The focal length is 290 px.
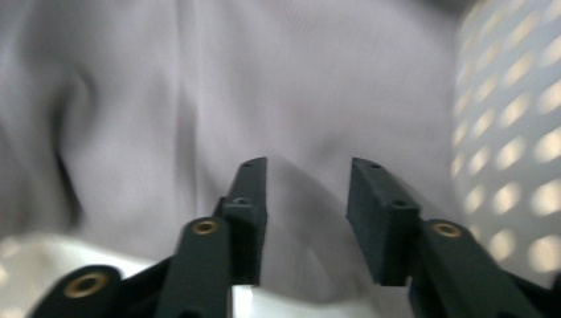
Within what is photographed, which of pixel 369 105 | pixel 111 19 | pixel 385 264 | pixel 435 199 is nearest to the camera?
pixel 385 264

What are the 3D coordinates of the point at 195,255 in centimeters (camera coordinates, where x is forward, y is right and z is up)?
(6.1, -1.8, -2.0)

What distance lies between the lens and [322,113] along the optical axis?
0.13m

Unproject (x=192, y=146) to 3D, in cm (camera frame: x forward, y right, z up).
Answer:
(13.1, -4.0, 0.6)

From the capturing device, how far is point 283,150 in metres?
0.13

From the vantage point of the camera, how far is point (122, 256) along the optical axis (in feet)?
0.46

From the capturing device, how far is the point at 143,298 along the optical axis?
0.06 m

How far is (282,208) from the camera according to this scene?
4.94 inches

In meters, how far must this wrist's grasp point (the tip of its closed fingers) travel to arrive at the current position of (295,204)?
0.02

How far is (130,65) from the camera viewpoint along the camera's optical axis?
0.15 meters

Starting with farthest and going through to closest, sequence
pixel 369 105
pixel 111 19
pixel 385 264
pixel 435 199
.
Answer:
pixel 111 19
pixel 369 105
pixel 435 199
pixel 385 264

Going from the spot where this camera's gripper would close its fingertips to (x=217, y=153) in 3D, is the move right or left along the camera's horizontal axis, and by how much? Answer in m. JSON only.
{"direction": "left", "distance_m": 0.037}

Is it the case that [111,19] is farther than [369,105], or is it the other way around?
[111,19]

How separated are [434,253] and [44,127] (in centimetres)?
17.5

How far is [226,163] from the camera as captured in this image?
0.13m

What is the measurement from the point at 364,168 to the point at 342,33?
0.288 ft

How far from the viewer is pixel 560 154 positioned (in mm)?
81

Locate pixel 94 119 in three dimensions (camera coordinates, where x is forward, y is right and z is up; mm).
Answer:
(144, -94, 20)

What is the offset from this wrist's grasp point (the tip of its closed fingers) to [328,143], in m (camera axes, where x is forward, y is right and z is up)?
(0.015, 0.013, 0.013)

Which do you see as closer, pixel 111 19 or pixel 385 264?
pixel 385 264

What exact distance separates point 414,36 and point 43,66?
18.7 cm

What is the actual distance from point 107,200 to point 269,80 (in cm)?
9.8

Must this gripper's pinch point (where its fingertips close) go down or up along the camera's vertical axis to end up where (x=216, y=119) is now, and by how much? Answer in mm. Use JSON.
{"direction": "up", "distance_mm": 24}

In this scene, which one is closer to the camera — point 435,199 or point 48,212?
point 435,199

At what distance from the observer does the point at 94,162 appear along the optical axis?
13.8cm

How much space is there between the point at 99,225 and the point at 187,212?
4.9cm

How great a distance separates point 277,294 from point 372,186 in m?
0.07
